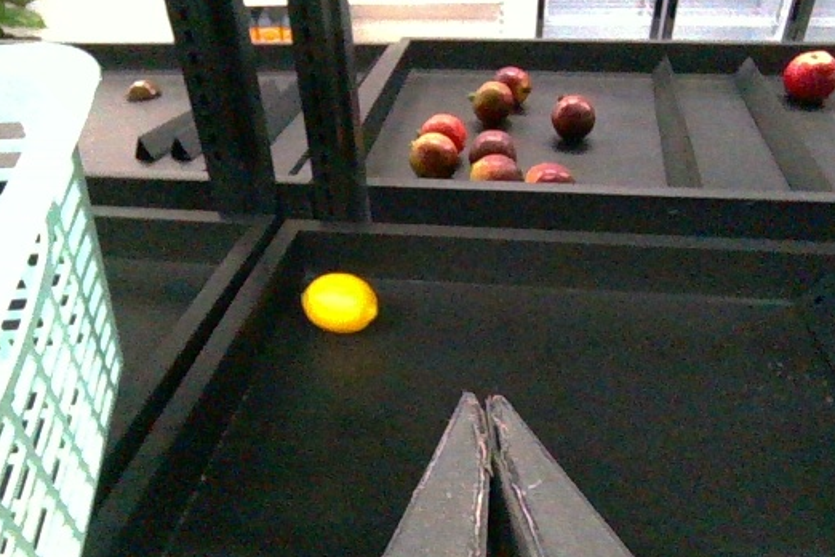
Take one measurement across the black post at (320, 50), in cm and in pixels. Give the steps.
True span ~ 7.2 cm
Endpoints: (294, 55), (353, 46)
Span in the image = sqrt((353 - 294)**2 + (55 - 46)**2) = 60 px
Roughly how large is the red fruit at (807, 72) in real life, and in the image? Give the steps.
True span ~ 10.2 cm
Endpoints: (793, 58), (830, 95)
Span in the image = sqrt((830 - 793)**2 + (95 - 58)**2) = 52 px
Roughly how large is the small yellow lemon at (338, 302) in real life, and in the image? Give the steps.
True span ~ 8.9 cm
Endpoints: (303, 302), (376, 302)
Span in the image = 376 - 303 = 73 px
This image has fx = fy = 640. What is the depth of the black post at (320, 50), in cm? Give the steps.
Depth = focal length * true span / span in the image = 640 * 7.2 / 60 = 76.8 cm
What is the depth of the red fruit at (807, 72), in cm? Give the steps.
Depth = focal length * true span / span in the image = 640 * 10.2 / 52 = 125.5 cm
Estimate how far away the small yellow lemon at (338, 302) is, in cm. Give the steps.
Depth = focal length * true span / span in the image = 640 * 8.9 / 73 = 78.0 cm
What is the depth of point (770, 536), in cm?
55.2
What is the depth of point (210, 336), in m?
0.696
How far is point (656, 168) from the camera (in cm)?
109.0
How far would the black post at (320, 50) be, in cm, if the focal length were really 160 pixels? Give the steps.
Depth = focal length * true span / span in the image = 160 * 7.2 / 60 = 19.2 cm
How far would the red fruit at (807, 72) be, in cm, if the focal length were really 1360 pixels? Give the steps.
Depth = focal length * true span / span in the image = 1360 * 10.2 / 52 = 266.8 cm
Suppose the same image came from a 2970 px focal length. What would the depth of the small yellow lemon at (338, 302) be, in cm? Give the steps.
Depth = focal length * true span / span in the image = 2970 * 8.9 / 73 = 362.1 cm
